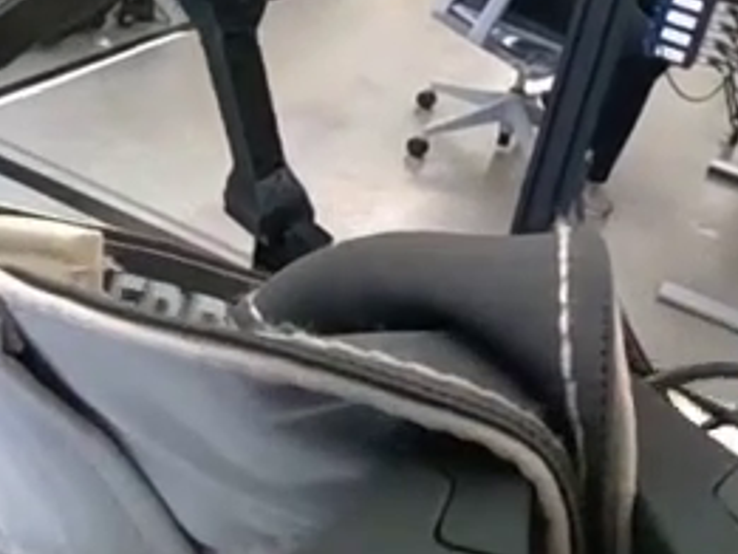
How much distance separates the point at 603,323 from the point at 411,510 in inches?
1.35

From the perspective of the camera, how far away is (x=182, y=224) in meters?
2.28

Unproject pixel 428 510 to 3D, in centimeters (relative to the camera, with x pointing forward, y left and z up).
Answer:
(6.5, -0.4, -1.6)

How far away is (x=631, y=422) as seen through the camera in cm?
7.9

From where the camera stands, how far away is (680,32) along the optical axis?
2.04 metres

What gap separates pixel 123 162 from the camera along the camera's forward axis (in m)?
2.47

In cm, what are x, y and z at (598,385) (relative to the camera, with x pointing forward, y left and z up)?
(8.5, -2.2, -1.0)

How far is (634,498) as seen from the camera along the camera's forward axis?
0.221 ft

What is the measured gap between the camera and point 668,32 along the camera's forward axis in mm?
2057

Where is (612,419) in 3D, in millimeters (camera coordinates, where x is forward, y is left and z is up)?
(79, -21, -12)

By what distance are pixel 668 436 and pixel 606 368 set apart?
0.01 m

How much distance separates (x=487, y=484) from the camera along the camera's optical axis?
6.8 cm

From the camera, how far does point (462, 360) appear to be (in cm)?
9.4

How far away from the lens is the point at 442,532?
6.2 centimetres
